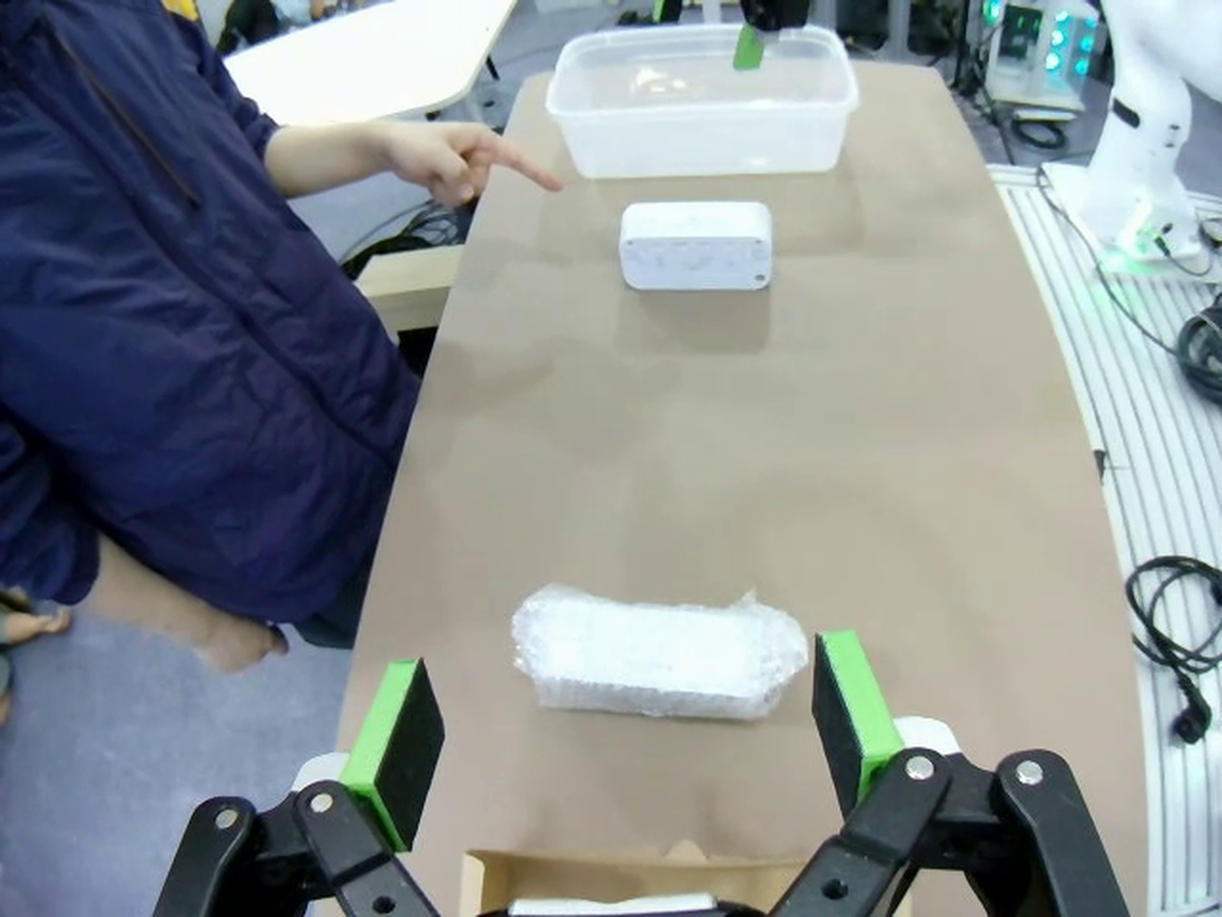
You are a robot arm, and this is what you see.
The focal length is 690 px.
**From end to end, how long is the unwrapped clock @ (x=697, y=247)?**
134 mm

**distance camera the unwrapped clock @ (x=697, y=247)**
582 mm

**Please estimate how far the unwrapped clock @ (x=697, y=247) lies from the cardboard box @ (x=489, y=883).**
513 mm

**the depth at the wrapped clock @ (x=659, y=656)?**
392 mm

